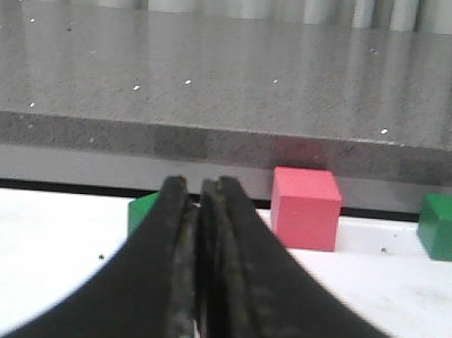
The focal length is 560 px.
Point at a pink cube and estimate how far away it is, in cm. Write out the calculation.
Pixel: (306, 195)
Edge pixels: (303, 247), (309, 169)
Size in the image = √((309 - 303)² + (247 - 169)²) = 78 px
Actual size ≈ 7.9 cm
Depth = focal length × actual size / size in the image = 560 × 7.9 / 78 = 56.7 cm
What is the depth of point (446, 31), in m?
1.20
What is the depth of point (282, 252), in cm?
8.9
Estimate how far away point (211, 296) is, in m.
0.10
